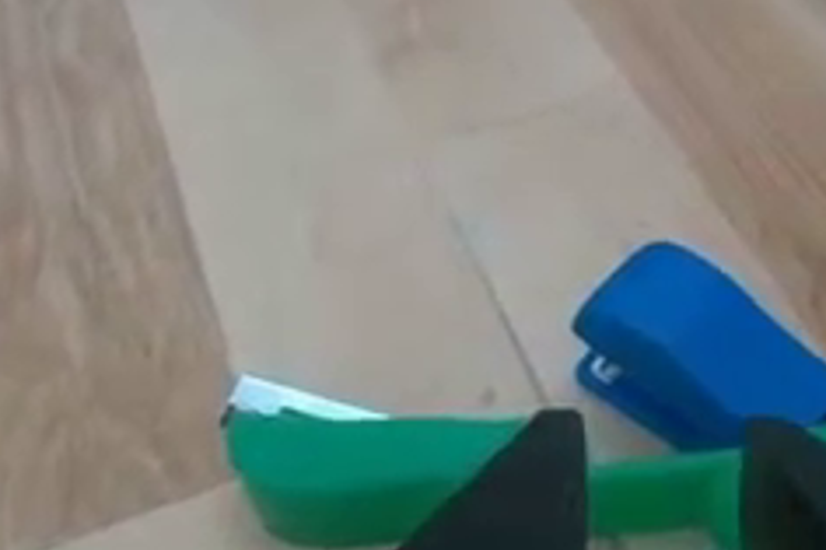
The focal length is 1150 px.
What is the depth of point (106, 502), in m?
0.17
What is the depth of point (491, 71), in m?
0.23
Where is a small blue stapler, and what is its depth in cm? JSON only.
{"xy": [705, 345], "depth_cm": 15.9}
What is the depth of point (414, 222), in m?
0.20
